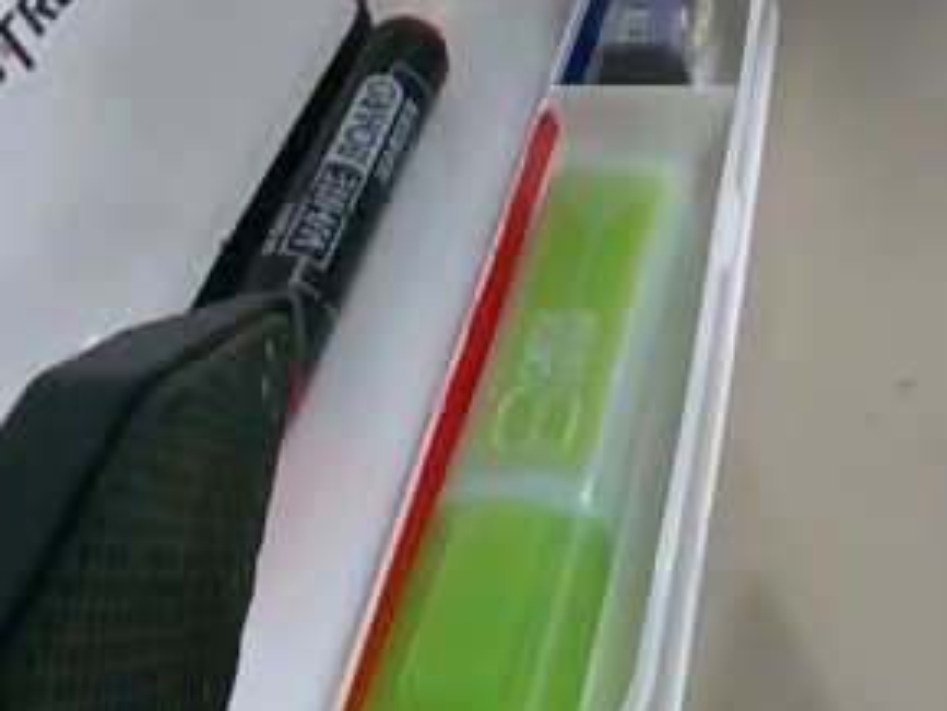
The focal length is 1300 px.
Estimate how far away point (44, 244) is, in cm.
20.0
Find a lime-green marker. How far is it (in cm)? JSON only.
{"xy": [476, 689], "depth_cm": 15.9}
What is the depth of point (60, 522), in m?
0.065
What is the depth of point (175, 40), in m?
0.235
